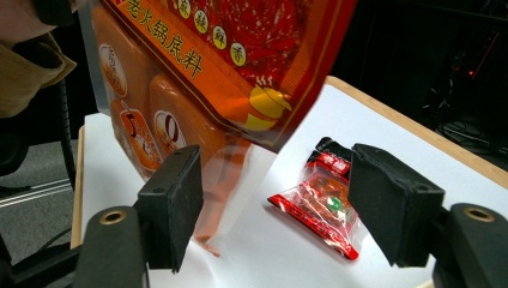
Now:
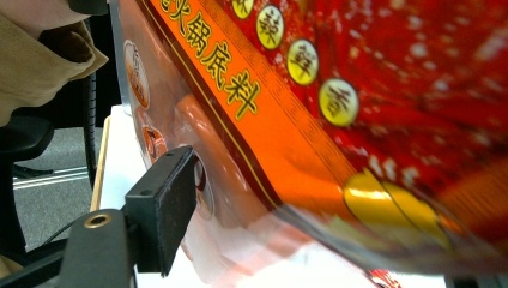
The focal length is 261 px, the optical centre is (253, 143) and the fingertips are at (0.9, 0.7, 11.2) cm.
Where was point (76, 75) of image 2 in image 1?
[49, 80]
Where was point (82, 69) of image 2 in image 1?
[54, 74]
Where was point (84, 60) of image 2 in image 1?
[56, 66]
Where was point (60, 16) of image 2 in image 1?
[32, 29]
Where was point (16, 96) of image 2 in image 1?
out of view
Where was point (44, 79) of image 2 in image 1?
[21, 87]
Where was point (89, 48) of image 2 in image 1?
[58, 56]
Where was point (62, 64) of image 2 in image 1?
[37, 71]
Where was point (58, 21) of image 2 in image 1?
[30, 33]
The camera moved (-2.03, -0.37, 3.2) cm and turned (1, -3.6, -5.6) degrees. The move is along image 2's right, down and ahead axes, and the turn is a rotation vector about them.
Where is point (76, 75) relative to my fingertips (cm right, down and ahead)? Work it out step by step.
In image 1: (49, 80)
Lens distortion: small
Without the rotation = (49, 80) rotated by (-1, 3.6, 5.6) degrees = (81, 70)
Shift in x = 81 − 76 = 5 px, too small to triangulate
Depth by eye ≈ 24.1 cm
Right of the camera ≈ -16.5 cm
Down from the camera ≈ -6.4 cm
From the fingertips = (right, down, depth) − fingertips = (-16.5, -6.4, 24.1) − (0.9, 0.7, 11.2) = (-17.4, -7.1, 12.9) cm
Between the fingers? no
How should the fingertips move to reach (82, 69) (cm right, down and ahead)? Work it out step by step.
In image 1: (54, 74)
Lens distortion: small
Without the rotation = (54, 74) rotated by (-1, 3.6, 5.6) degrees = (87, 64)
Shift in x = 87 − 82 = 5 px, too small to triangulate
Depth by eye ≈ 23.7 cm
Right of the camera ≈ -15.7 cm
Down from the camera ≈ -6.9 cm
From the fingertips = (right, down, depth) − fingertips = (-15.7, -6.9, 23.7) − (0.9, 0.7, 11.2) = (-16.6, -7.6, 12.5) cm
Between the fingers? no
